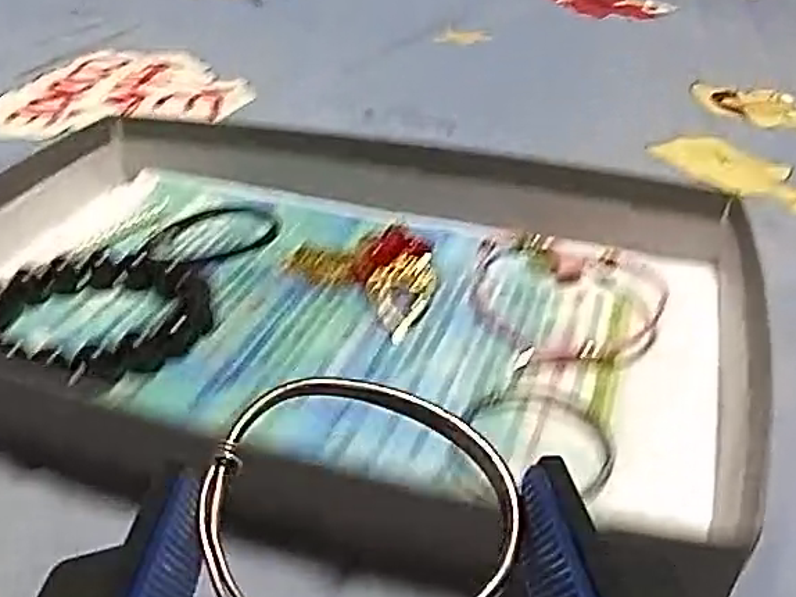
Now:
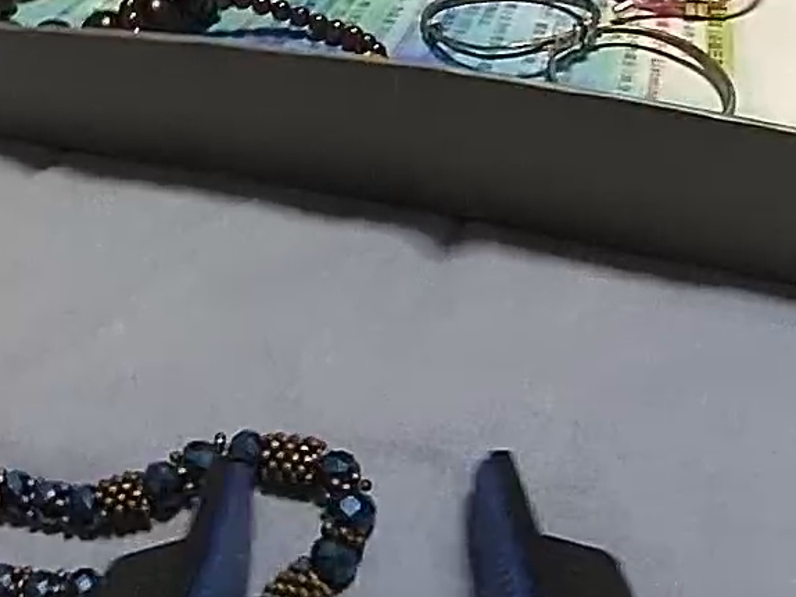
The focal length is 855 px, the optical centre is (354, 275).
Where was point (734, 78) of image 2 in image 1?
[611, 428]
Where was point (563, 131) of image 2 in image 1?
[427, 507]
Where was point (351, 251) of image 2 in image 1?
[264, 582]
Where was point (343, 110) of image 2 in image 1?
[263, 475]
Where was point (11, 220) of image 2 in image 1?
[4, 519]
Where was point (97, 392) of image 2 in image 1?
out of view
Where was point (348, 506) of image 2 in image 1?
out of view
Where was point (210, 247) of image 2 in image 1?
hidden
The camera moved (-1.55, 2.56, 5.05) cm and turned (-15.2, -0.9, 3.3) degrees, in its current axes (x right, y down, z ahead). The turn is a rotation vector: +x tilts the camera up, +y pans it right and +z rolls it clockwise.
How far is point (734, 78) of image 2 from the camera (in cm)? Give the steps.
In image 1: (611, 428)
Lens distortion: too large to triangulate
Estimated depth ≈ 20.1 cm
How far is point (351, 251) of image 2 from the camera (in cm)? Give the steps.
In image 1: (264, 582)
Lens distortion: too large to triangulate
Estimated depth ≈ 16.2 cm
